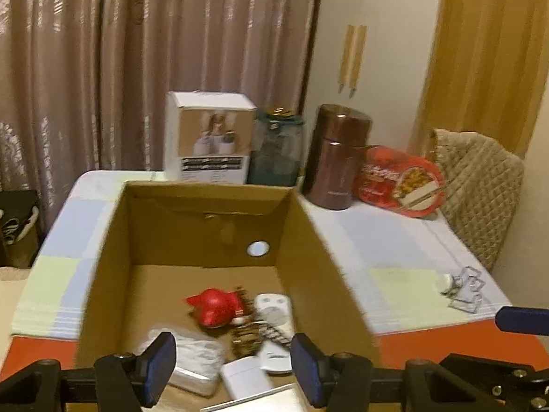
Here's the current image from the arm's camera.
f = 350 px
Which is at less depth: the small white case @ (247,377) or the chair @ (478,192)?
The small white case

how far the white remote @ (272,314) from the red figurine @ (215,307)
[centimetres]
7.4 centimetres

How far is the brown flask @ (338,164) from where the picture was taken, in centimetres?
63.0 centimetres

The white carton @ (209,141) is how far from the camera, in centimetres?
56.9 centimetres

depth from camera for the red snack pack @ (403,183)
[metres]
0.678 metres

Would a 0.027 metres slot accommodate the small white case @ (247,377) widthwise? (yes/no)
No

